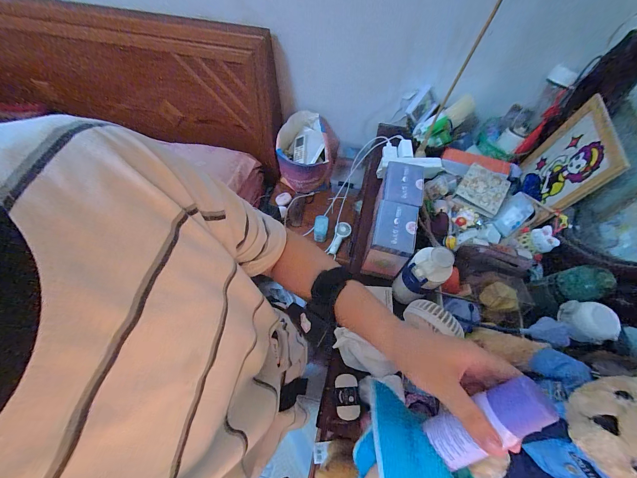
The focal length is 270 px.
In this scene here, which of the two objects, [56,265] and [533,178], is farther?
[533,178]

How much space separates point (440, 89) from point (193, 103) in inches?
31.25

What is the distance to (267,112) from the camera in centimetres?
86.5

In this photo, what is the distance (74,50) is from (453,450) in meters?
1.31

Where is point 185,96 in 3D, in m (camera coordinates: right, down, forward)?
(-0.444, -0.477, 0.896)

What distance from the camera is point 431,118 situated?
76.1cm

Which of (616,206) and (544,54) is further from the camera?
(544,54)

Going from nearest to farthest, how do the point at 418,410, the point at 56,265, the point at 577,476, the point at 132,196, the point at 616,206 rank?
the point at 56,265
the point at 132,196
the point at 418,410
the point at 577,476
the point at 616,206

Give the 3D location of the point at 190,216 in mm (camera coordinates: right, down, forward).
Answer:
(-97, -17, 203)

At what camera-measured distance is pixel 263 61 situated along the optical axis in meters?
0.75

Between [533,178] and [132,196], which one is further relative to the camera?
[533,178]

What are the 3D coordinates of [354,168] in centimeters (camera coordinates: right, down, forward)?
(13.2, -26.2, 99.3)

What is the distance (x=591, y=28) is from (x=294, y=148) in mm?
812

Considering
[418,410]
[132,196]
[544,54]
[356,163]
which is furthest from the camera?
[356,163]

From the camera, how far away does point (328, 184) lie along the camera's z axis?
104.8cm

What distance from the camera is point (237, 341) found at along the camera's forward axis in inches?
9.99

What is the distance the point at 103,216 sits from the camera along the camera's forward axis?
155mm

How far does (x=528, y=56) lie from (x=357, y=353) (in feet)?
2.79

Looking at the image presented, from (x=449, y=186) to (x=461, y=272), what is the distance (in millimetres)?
279

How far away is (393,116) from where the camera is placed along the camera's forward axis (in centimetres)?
90.6

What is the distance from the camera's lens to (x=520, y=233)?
65.9cm

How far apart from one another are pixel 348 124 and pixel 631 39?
720 mm

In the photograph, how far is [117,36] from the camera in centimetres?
80.7
